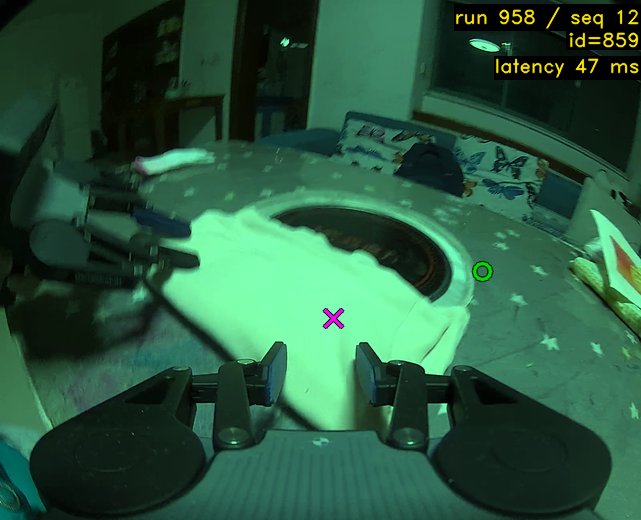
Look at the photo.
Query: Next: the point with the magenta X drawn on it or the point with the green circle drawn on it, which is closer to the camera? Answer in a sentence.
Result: The point with the magenta X drawn on it, it seems.
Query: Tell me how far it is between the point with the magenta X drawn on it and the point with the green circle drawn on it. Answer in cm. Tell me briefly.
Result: Just about 22.7 centimetres.
